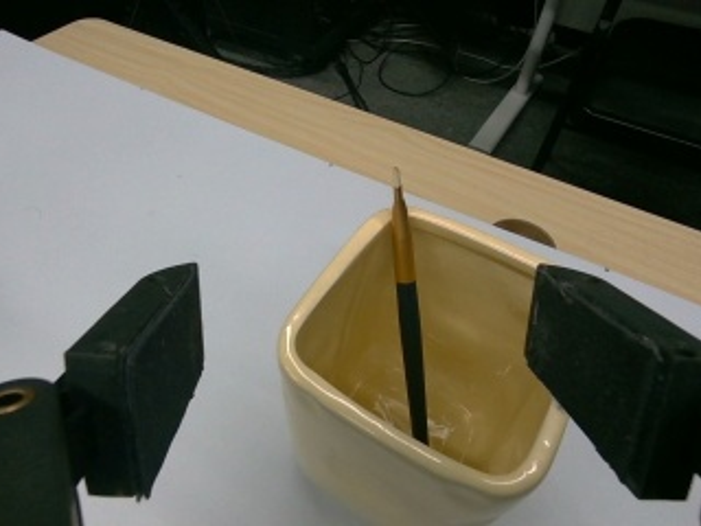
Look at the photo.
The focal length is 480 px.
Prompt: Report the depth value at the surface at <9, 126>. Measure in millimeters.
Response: 376 mm

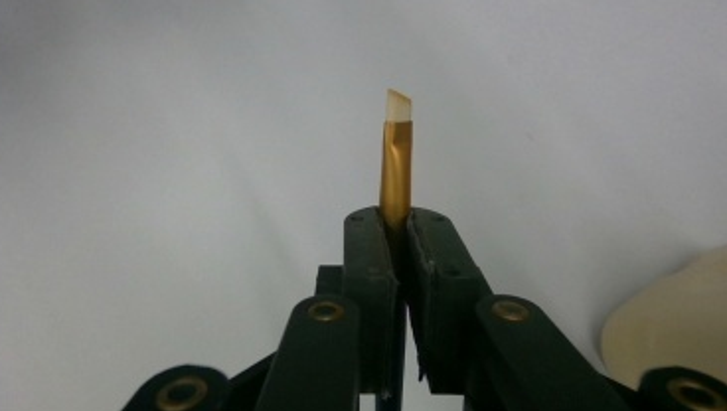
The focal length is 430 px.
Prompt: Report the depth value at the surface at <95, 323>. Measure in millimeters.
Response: 186 mm

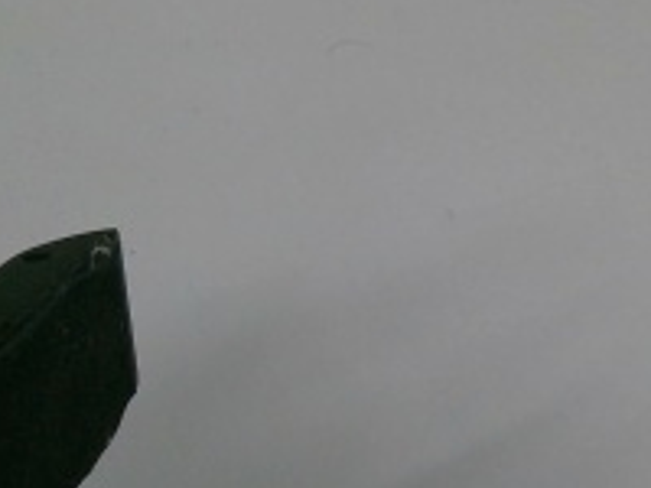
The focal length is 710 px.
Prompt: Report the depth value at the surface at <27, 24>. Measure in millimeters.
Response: 241 mm

